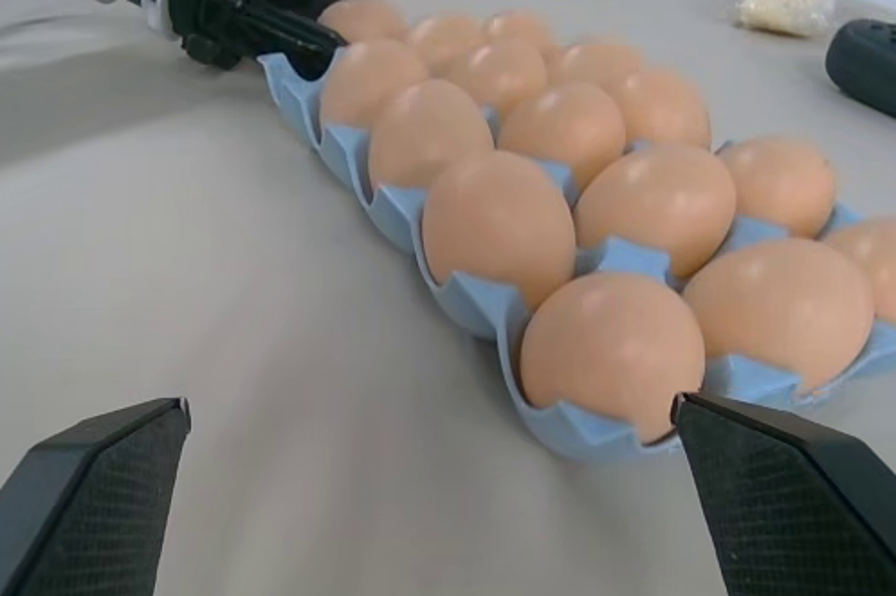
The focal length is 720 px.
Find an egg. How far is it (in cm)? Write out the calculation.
Location: (612, 344)
Edges: (531, 322), (702, 378)
Size in the image = √((702 - 531)² + (378 - 322)²) = 180 px
Physical size ≈ 4.0 cm
Distance = focal length × physical size / size in the image = 720 × 4.0 / 180 = 16.0 cm
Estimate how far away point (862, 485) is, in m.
0.069
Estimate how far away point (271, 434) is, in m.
0.185
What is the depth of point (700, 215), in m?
0.202
